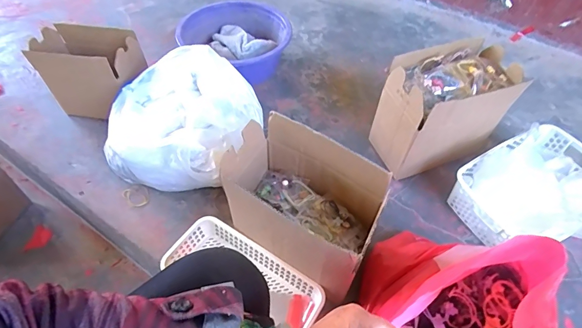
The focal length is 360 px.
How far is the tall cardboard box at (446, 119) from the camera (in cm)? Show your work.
Edges: (371, 142), (531, 81)
True size ≈ 35.7 cm
Size in the image = √((531 − 371)² + (142 − 81)²) = 171 px
Distance = focal length × true size ÷ size in the image = 360 × 35.7 ÷ 171 = 75.2 cm
